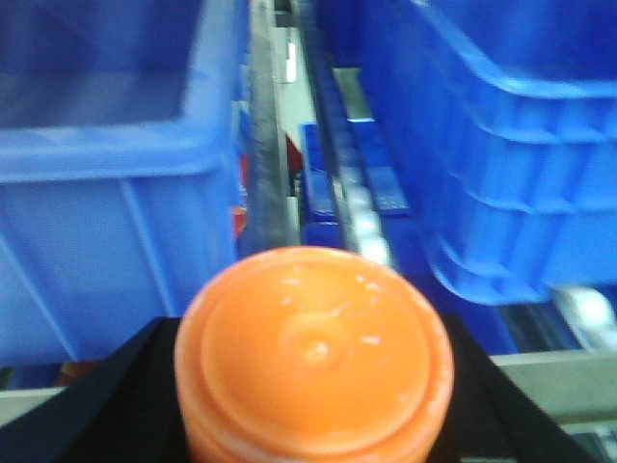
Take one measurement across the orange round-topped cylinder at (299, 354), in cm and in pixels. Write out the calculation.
Physical size ~ 4.7 cm
Edge pixels: (175, 354), (450, 354)
Size in the image = 450 - 175 = 275 px
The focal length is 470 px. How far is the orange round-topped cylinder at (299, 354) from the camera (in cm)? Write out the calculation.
Distance = focal length * physical size / size in the image = 470 * 4.7 / 275 = 8.0 cm
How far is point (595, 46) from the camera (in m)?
0.60
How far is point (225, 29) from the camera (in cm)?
25.8
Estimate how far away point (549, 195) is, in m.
0.28
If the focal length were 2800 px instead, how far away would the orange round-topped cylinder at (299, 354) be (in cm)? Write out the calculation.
Distance = focal length * physical size / size in the image = 2800 * 4.7 / 275 = 47.9 cm
